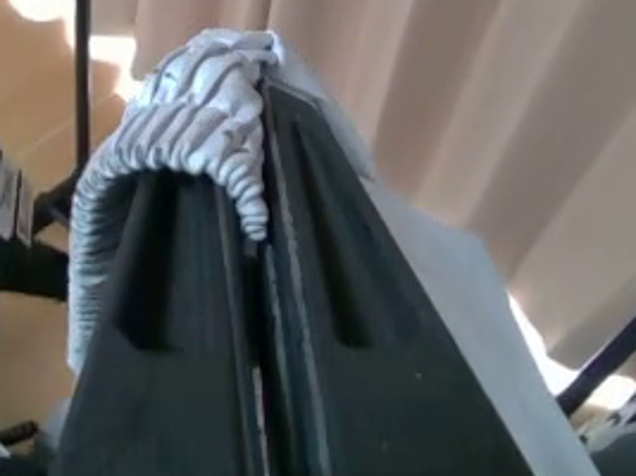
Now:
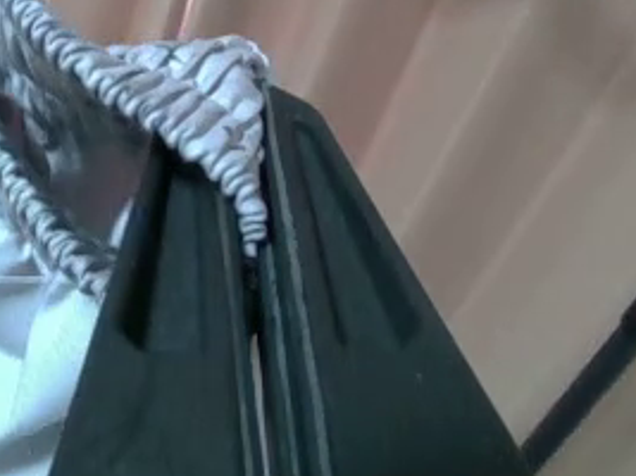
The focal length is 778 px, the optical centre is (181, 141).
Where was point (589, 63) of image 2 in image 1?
out of view
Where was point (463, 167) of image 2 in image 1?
out of view
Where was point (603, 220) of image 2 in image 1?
out of view
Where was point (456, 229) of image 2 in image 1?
out of view
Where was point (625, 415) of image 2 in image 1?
out of view
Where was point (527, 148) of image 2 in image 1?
out of view
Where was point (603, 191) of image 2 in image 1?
out of view
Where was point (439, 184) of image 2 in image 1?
out of view
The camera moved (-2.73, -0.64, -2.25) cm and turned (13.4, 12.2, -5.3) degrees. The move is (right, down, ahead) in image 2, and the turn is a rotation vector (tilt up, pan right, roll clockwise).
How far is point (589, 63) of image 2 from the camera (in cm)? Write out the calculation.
Match in image 1: out of view, so can't triangulate
Estimated depth ≈ 74.8 cm
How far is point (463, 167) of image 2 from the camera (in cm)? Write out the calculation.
Match in image 1: out of view, so can't triangulate
Estimated depth ≈ 85.0 cm
